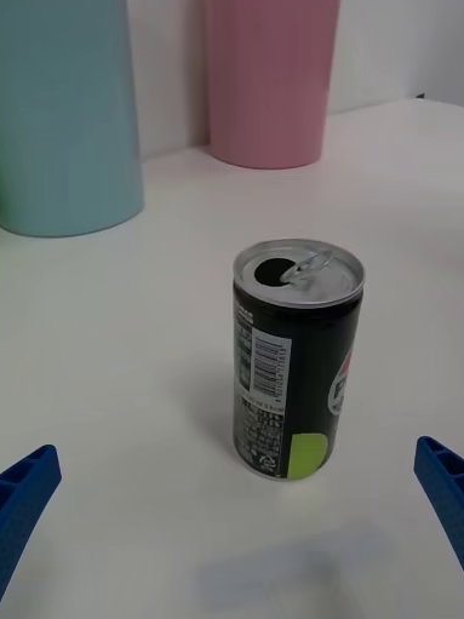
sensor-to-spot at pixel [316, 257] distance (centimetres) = 20
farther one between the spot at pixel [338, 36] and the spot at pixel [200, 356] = spot at pixel [338, 36]
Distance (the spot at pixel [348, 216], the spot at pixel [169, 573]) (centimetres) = 38
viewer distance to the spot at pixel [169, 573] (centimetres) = 19
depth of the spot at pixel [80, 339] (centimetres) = 32
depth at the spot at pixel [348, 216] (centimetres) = 48
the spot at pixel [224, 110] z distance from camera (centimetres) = 59
